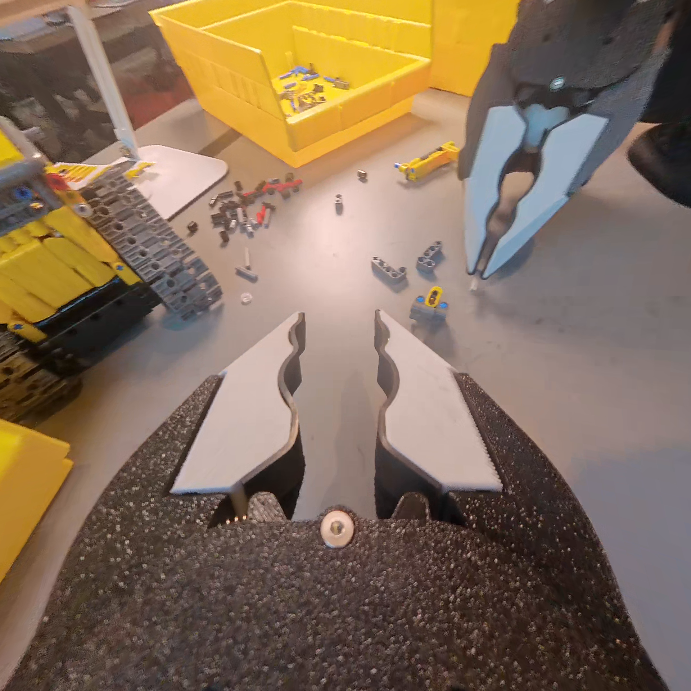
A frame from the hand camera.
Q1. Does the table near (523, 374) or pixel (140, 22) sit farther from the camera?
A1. pixel (140, 22)

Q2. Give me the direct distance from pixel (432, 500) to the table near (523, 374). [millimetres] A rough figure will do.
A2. 153 mm

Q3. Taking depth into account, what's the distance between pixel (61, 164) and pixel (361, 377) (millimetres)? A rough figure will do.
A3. 525 mm

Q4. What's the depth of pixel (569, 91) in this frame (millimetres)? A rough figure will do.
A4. 167 mm

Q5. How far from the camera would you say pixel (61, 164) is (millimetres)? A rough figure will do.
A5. 398 mm

